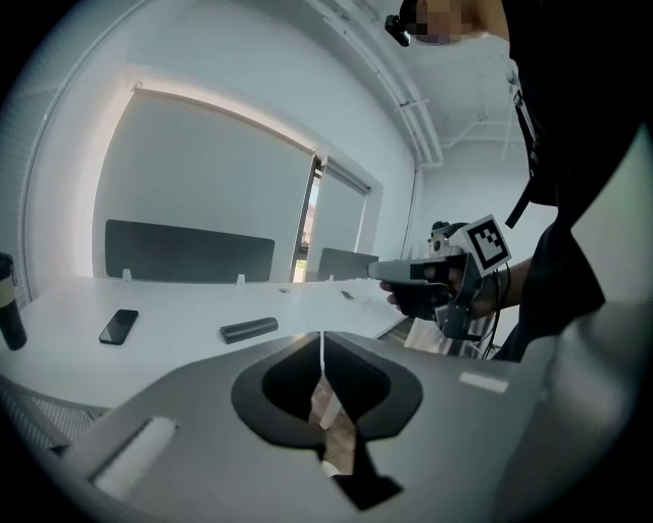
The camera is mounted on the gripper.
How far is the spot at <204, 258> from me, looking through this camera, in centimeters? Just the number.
57.8
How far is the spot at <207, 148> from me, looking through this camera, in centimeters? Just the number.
58.5
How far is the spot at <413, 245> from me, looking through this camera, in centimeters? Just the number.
247.0
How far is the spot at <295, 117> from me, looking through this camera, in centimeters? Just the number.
75.1
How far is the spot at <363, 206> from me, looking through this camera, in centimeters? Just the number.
166.4
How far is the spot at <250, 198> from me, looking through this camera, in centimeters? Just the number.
81.8
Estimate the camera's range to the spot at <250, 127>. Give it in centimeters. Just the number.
69.5
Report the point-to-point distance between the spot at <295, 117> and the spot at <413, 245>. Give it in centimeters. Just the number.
252.7
